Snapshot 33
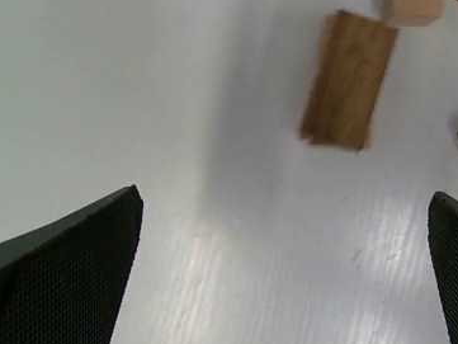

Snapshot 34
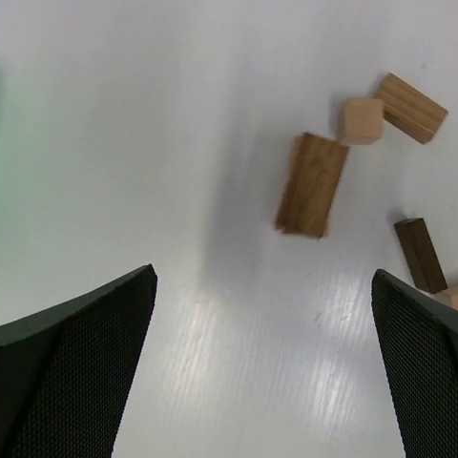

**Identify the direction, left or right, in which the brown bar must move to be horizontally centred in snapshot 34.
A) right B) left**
B

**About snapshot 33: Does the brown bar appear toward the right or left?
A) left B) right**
B

